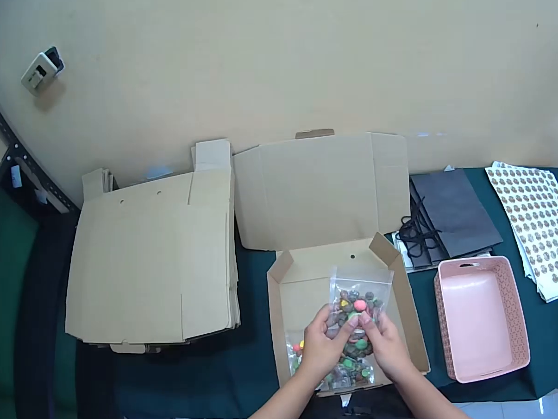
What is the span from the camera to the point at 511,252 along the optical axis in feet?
2.06

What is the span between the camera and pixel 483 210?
0.72m

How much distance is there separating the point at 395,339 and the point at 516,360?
19.10 inches

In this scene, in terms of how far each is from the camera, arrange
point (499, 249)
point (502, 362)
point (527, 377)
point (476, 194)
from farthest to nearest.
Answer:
point (476, 194) → point (499, 249) → point (502, 362) → point (527, 377)

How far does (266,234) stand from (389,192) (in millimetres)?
364

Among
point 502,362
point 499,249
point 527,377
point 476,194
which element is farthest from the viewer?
point 476,194

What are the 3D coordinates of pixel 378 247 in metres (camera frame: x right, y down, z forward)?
(0.258, 0.099, 0.704)

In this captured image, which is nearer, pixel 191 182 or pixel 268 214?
pixel 191 182

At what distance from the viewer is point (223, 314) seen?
491 millimetres

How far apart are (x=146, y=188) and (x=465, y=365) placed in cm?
91.0

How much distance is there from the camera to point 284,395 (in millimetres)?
368

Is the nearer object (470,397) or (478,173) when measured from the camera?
(470,397)

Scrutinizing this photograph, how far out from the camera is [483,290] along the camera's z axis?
597mm

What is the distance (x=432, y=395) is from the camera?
308 millimetres

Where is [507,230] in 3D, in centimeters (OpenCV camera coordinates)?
(69.8, 5.4, 66.9)

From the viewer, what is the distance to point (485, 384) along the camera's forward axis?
44.9cm

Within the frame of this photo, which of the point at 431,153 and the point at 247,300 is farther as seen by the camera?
the point at 431,153

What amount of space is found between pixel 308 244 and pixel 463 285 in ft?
1.46

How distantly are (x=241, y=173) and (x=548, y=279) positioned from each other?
97.7 centimetres

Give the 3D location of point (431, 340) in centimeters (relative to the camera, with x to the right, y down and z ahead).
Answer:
(37.1, 33.2, 58.2)

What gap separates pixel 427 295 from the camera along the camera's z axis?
2.150 ft

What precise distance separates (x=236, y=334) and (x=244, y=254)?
241 mm

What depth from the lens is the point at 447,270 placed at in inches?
24.50
